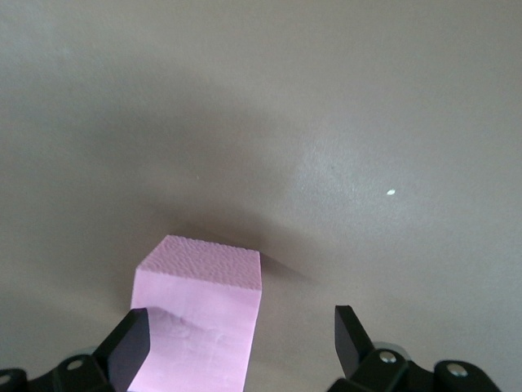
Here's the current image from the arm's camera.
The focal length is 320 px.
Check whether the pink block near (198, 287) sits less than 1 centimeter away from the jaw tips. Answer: no
